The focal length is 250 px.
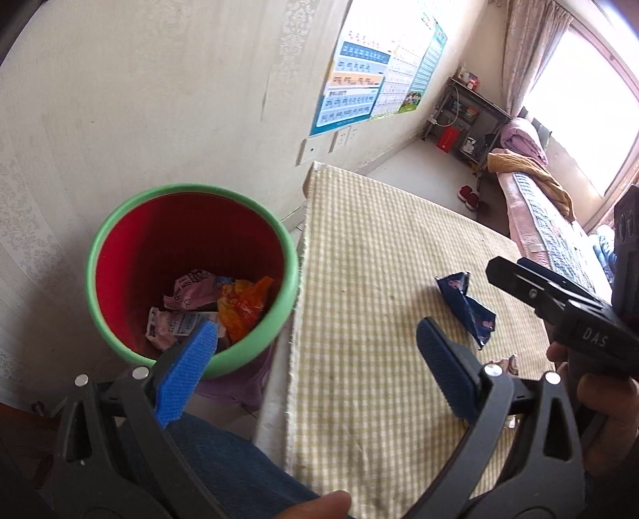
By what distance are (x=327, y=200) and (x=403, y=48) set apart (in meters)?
0.814

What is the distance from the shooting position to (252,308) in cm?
31.8

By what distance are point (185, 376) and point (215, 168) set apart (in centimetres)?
43.6

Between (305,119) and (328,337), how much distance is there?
525mm

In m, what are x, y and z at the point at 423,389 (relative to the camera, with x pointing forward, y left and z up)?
(0.228, -0.120, -0.158)

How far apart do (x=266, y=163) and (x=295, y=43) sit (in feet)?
0.967

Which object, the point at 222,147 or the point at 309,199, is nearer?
the point at 309,199

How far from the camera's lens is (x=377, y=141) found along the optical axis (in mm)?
1143

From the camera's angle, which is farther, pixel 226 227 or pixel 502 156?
pixel 502 156

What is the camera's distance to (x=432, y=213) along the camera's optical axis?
444mm

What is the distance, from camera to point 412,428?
19.7 cm

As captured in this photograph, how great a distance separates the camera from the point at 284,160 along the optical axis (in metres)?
0.613

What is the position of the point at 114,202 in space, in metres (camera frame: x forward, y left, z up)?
(0.271, 0.307, 0.073)

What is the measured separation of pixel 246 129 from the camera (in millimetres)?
427

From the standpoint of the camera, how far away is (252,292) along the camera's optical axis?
0.323 meters

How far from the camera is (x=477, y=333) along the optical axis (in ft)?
0.891

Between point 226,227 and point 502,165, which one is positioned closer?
point 226,227

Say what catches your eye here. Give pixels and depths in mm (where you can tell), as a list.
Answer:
- bed [551, 224]
- crumpled blue wrapper [467, 308]: 276 mm
- checked tablecloth [380, 240]: 355 mm
